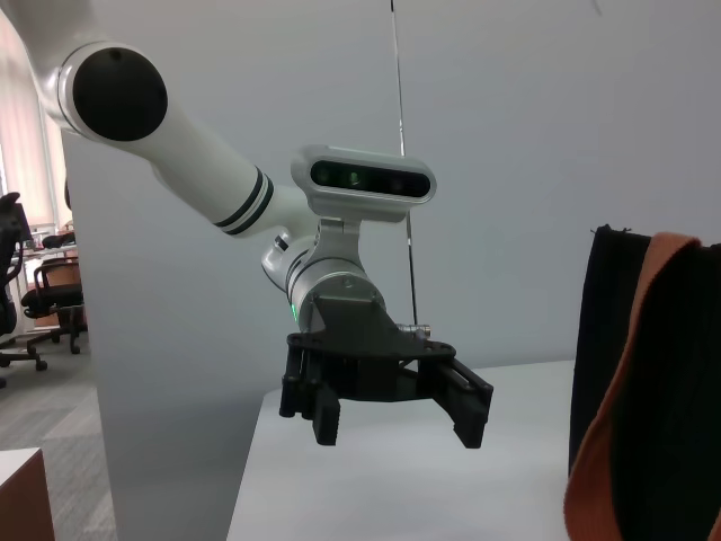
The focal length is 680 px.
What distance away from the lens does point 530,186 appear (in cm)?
83.1

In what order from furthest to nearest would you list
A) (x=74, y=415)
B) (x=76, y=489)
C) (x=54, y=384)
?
(x=54, y=384) > (x=74, y=415) > (x=76, y=489)

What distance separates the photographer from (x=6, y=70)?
4.626 m

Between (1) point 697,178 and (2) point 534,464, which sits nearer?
(2) point 534,464

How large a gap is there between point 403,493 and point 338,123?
1.423 feet

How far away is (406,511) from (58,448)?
2405 millimetres

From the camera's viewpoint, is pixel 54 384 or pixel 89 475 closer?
pixel 89 475

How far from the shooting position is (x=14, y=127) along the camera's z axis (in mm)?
4678

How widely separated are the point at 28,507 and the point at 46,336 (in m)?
3.428

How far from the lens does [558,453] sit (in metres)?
0.616

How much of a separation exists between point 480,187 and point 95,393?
2895 millimetres

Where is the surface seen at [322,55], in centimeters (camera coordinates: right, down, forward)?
(-5.2, -24.9, 78.9)

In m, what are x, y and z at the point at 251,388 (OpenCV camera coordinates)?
(-0.145, 0.145, 0.853)

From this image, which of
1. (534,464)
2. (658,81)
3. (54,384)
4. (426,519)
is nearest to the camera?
(426,519)

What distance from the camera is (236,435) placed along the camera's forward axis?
33.89 inches

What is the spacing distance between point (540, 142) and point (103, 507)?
5.960ft

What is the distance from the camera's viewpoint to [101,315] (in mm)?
830

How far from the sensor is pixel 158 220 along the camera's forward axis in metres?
0.815

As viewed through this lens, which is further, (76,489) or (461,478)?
(76,489)

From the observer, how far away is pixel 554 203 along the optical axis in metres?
0.836

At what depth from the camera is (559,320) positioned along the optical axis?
0.859 metres

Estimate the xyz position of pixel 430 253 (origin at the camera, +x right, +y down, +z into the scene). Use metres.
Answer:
(0.077, -0.023, 0.835)

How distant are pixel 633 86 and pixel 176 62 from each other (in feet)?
1.755
